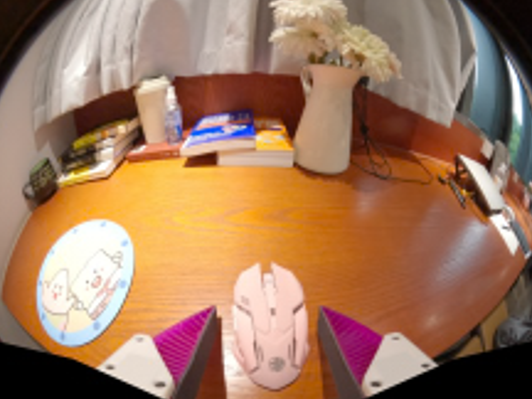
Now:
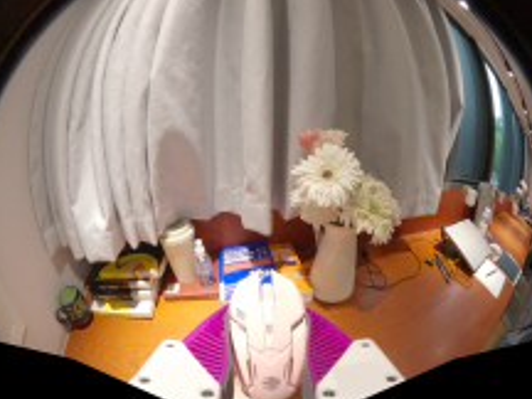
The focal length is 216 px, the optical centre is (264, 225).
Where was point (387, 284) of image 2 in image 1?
[392, 176]
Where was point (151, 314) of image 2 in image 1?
[108, 172]
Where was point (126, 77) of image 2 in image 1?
out of view
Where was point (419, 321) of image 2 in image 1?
[432, 226]
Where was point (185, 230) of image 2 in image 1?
[161, 80]
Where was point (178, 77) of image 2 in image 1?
out of view
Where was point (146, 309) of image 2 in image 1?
[104, 167]
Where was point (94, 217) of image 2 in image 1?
[77, 69]
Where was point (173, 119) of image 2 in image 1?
out of view
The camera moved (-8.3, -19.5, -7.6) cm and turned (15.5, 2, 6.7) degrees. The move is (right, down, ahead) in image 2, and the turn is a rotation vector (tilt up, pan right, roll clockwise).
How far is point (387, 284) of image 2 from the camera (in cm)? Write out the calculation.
Same point in image 1: (392, 176)
Lens distortion: too large to triangulate
Depth by eye ≈ 53.9 cm
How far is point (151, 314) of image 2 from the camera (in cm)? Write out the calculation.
Same point in image 1: (108, 172)
Lens distortion: too large to triangulate
Depth by eye ≈ 44.8 cm
